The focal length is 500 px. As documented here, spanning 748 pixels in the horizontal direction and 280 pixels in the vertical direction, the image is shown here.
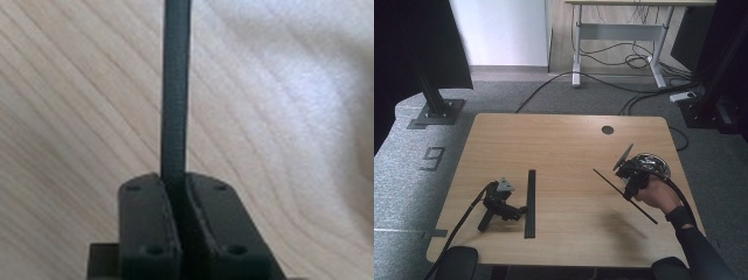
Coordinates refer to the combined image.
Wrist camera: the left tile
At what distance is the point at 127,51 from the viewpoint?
16.9 cm

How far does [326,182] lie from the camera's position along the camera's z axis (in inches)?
7.09

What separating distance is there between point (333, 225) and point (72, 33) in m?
0.113

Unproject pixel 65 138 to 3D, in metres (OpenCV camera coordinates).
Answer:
(-0.042, 0.000, 0.170)

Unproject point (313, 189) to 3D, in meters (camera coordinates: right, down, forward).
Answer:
(0.044, 0.018, 0.180)

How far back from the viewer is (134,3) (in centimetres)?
16.7

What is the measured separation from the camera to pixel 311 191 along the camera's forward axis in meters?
0.180

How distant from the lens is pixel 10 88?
0.167 metres

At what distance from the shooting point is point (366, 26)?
6.88 inches

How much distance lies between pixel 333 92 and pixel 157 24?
64 millimetres

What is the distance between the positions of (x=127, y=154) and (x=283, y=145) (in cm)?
5.4

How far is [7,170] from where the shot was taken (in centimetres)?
17.0

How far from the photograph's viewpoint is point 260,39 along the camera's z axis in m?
0.172

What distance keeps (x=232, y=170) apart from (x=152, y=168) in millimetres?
28
